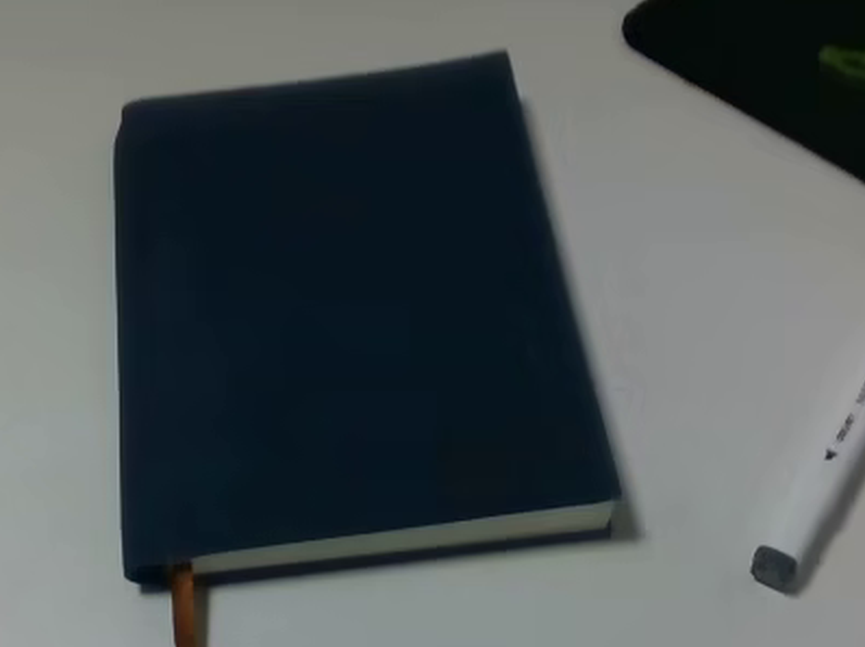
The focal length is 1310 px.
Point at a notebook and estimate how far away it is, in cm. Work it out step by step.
Position in the image: (335, 324)
Edges: (119, 415), (569, 298)
Apparent size = √((569 − 119)² + (415 − 298)²) = 465 px
True size ≈ 15.8 cm
Depth = focal length × true size ÷ apparent size = 1310 × 15.8 ÷ 465 = 44.5 cm
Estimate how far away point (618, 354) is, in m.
0.464
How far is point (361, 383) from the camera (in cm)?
43.5
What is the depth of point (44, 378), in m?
0.465
